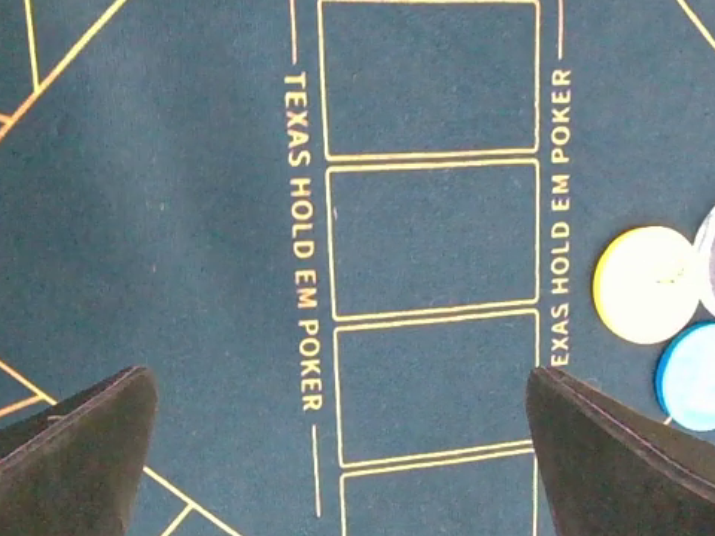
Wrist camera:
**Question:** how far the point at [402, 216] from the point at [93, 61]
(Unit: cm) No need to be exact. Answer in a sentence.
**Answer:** That's roughly 13 centimeters.

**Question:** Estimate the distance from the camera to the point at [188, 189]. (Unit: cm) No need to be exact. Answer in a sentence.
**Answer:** I'd say 24 centimeters.

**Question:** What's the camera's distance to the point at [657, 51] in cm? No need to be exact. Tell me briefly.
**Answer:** 27 centimeters.

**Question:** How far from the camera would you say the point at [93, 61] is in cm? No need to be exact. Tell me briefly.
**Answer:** Roughly 23 centimeters.

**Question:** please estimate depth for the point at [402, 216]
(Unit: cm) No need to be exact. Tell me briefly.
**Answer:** Roughly 26 centimeters.

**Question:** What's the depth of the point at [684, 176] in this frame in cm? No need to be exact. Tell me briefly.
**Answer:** Maybe 28 centimeters.

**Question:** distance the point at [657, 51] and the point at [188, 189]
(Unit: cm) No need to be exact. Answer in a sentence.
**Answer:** That's roughly 20 centimeters.

